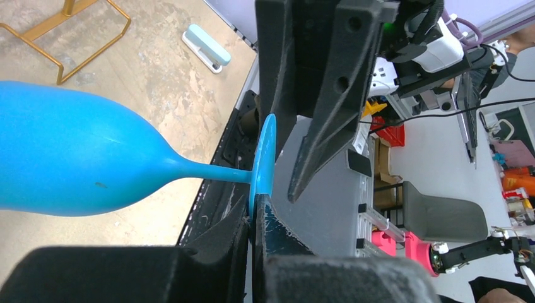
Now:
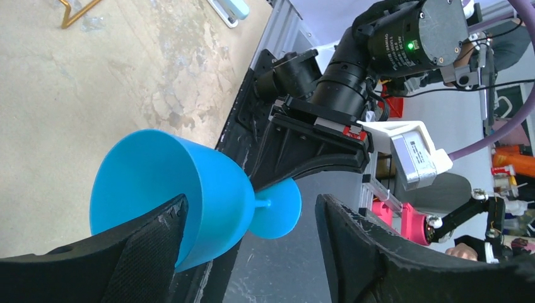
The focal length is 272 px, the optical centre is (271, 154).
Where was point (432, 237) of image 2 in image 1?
[439, 267]
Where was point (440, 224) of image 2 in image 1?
[445, 249]
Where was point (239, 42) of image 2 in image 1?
[224, 85]
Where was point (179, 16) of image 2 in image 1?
[166, 66]
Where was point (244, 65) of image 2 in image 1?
[229, 105]
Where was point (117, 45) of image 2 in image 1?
[107, 95]
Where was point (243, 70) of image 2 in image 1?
[229, 110]
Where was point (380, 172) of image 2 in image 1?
[387, 202]
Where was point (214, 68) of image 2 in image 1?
[199, 110]
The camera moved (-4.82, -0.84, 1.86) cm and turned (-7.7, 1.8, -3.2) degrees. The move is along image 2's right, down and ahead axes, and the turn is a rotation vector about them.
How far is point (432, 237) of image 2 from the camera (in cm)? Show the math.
Match in image 1: (439, 267)
Lens distortion: small
With the camera's turn undone = (439, 267) rotated by (7.7, -1.8, 3.2) degrees = (415, 233)
Shift in x = 415 - 432 = -17 px
Pixels from centre = 415 - 271 = 144 px
Depth = (focal length * move right - pixels from centre * move ahead) / shift = (272 * (-4.82) - 144 * 1.86) / (-17) = (-1311.04 - 267.84) / (-17) = -1578.88 / (-17) = 92.9 cm
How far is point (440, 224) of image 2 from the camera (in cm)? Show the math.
Match in image 1: (445, 249)
Lens distortion: small
With the camera's turn undone = (445, 249) rotated by (7.7, -1.8, 3.2) degrees = (423, 217)
Shift in x = 423 - 440 = -17 px
Pixels from centre = 423 - 271 = 152 px
Depth = (focal length * move right - pixels from centre * move ahead) / shift = (272 * (-4.82) - 152 * 1.86) / (-17) = (-1311.04 - 282.72) / (-17) = -1593.76 / (-17) = 93.8 cm
